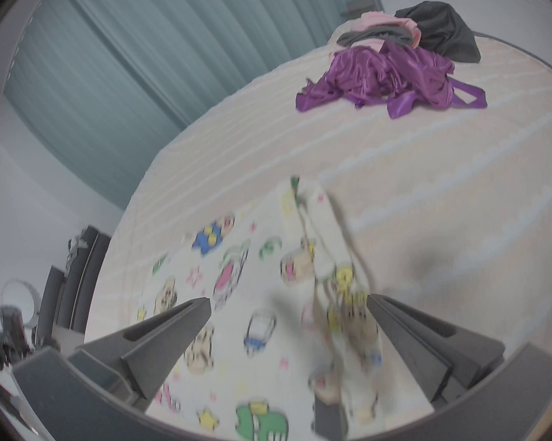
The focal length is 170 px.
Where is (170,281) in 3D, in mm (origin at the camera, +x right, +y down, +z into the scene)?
(-134, 77, 193)

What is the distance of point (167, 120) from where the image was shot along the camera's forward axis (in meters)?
1.214

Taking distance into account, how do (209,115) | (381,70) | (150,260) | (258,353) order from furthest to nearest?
(209,115)
(150,260)
(381,70)
(258,353)

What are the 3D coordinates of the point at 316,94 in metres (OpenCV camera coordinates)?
(0.078, -0.250, 0.288)

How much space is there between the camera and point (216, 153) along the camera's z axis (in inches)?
16.67

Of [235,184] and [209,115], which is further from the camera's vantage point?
[209,115]

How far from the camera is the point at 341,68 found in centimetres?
22.6

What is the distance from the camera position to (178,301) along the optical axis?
176 millimetres

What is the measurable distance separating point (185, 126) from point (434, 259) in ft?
5.674

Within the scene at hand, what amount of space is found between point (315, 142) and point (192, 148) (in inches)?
21.57

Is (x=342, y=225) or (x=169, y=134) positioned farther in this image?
(x=169, y=134)

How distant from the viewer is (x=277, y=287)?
0.133 m

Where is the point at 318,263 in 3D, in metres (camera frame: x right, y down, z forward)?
(0.032, 0.033, 0.127)

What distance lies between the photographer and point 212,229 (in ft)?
0.637

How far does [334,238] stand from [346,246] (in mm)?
12

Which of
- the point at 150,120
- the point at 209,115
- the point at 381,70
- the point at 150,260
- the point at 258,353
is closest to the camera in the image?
the point at 258,353

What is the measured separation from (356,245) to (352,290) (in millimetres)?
48

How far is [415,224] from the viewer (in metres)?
0.122

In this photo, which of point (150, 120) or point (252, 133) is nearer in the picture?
point (252, 133)

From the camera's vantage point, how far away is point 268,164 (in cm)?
27.1

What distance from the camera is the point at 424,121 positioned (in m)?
0.160

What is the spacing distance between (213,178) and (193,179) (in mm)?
100

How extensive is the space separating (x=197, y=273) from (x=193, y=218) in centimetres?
15.4
